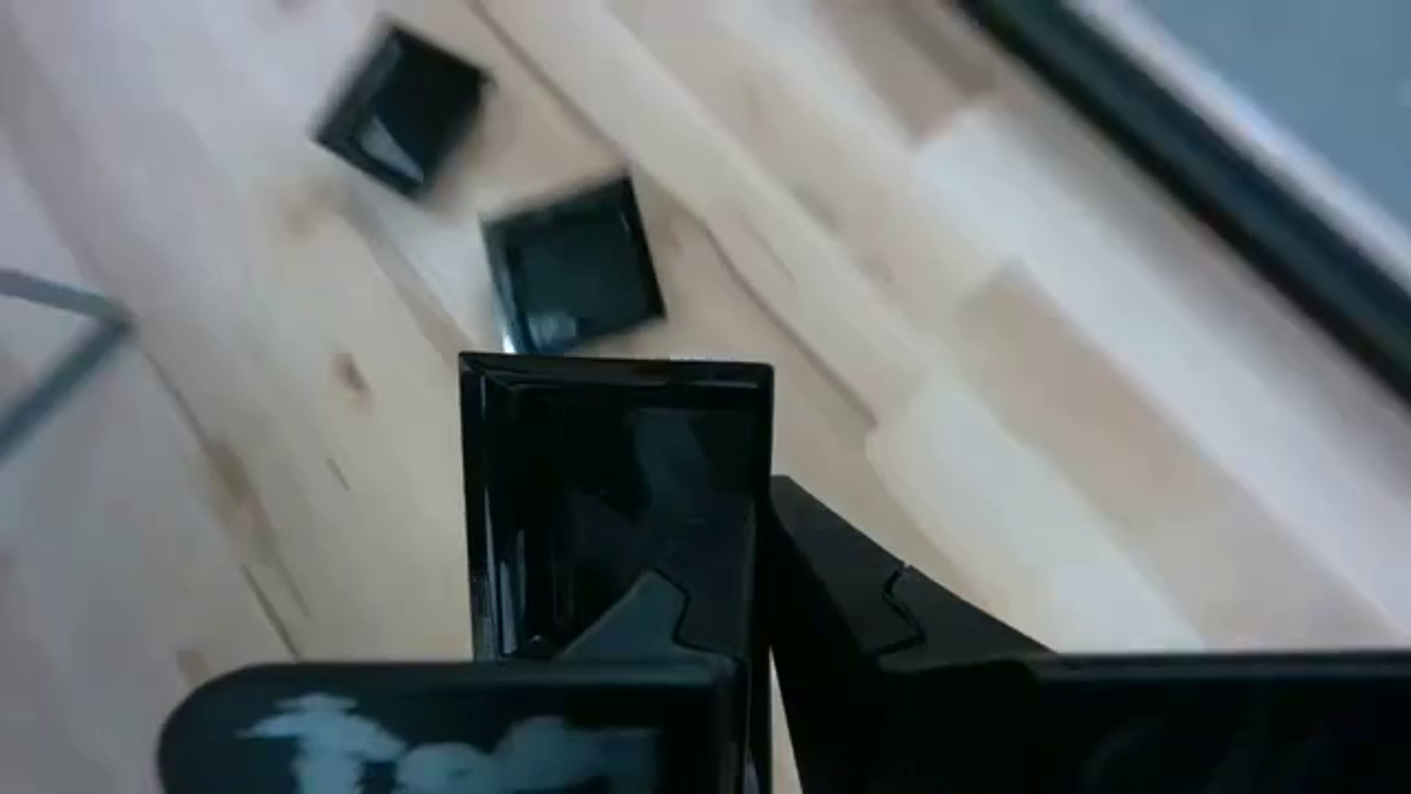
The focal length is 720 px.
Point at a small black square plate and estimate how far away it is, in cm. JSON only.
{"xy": [400, 120], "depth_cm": 30.9}
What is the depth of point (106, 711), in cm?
29.3
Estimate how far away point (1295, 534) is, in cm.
22.8
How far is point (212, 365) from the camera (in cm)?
31.3
